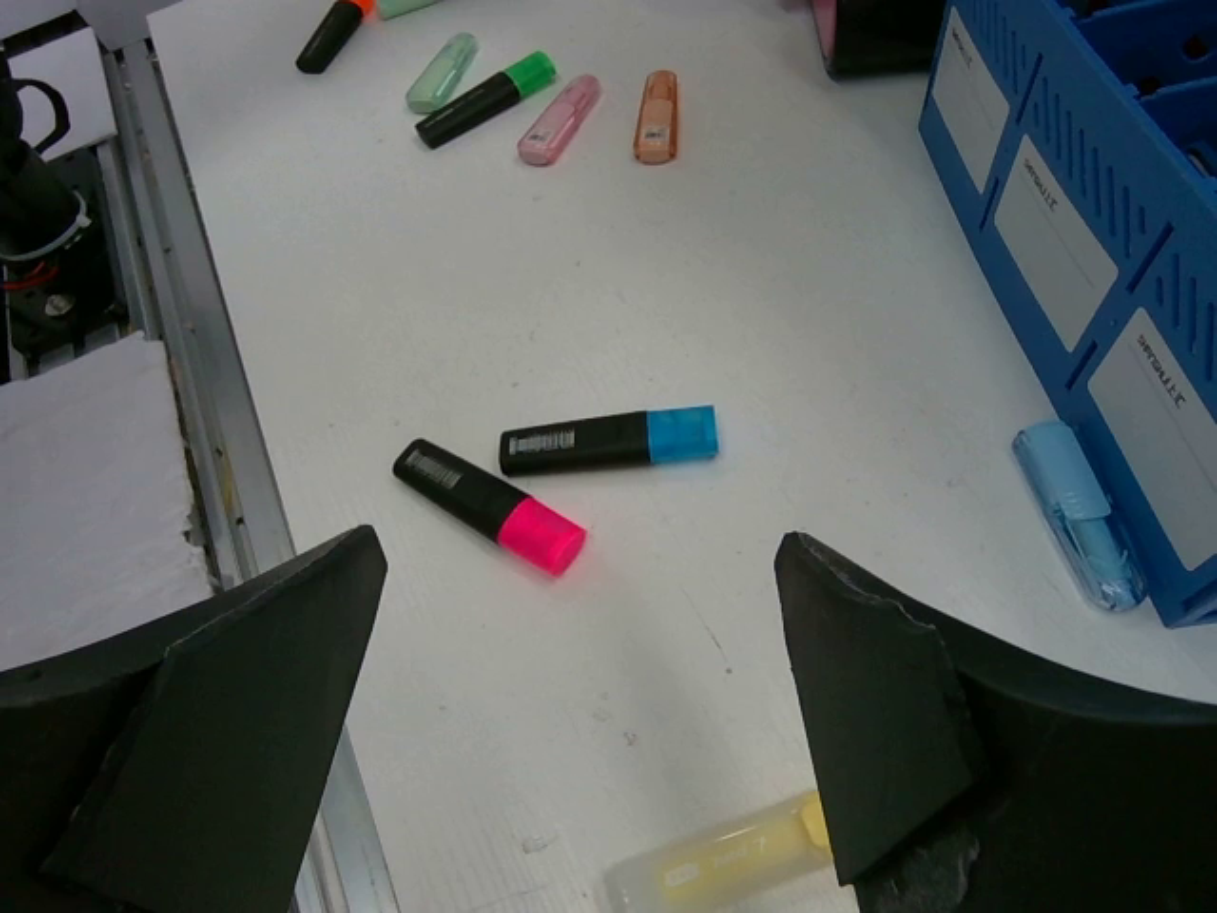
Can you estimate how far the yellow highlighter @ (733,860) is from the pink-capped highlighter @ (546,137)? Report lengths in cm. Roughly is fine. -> 42
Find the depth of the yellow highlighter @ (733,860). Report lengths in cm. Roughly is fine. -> 26
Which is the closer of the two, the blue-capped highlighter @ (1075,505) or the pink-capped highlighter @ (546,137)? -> blue-capped highlighter
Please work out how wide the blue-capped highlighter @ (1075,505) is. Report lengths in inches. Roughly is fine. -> 1
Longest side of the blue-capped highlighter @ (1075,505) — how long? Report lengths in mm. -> 84
